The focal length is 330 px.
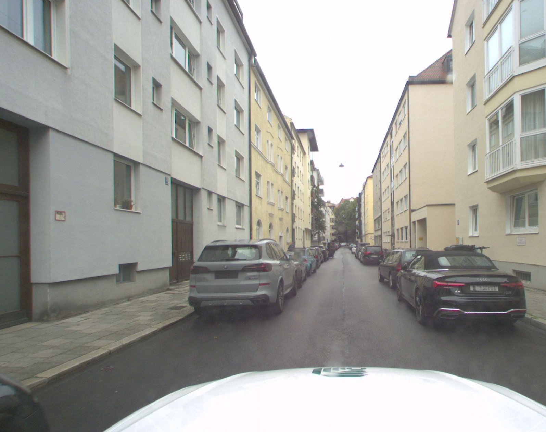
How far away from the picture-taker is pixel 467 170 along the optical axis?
14152mm

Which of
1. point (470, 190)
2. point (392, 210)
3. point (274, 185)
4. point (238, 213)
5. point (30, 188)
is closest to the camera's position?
point (30, 188)

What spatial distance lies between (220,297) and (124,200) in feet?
14.6

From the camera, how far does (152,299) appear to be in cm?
995

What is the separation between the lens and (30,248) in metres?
7.56

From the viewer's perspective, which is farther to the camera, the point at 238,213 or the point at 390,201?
the point at 390,201

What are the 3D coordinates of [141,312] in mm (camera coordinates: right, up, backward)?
(-2888, -2187, -8067)

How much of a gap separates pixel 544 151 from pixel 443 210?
500 inches

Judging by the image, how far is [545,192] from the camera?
27.1ft

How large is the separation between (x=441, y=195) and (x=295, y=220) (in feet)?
62.7

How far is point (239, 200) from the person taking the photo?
19348 mm

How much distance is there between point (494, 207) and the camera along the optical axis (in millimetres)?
11464

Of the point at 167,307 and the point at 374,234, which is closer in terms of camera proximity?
the point at 167,307

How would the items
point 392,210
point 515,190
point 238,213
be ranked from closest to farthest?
point 515,190, point 238,213, point 392,210

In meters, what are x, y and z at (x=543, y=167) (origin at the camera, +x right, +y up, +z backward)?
(7.58, 1.38, -8.23)

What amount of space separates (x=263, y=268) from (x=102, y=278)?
423 centimetres

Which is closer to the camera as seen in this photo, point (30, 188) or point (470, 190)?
point (30, 188)

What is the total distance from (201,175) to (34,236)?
7.58 m

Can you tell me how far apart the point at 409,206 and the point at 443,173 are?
12.2 feet

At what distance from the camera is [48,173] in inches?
302

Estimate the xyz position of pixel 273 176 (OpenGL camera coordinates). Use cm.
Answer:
(29, 320, -2846)

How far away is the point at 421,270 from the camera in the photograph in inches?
249

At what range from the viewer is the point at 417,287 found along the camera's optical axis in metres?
6.32
